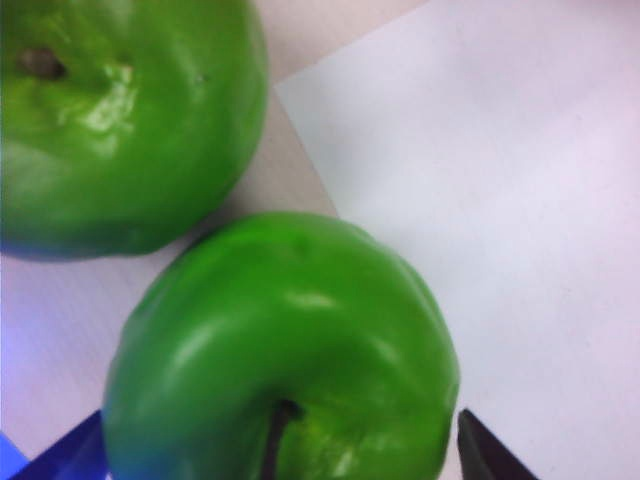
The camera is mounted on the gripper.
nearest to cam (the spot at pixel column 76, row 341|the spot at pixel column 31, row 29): The spot at pixel column 31, row 29.
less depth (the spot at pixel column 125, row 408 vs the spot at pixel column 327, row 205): The spot at pixel column 125, row 408.
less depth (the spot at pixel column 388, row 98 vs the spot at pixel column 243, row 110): The spot at pixel column 243, row 110.
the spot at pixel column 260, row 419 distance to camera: 3.3 in.
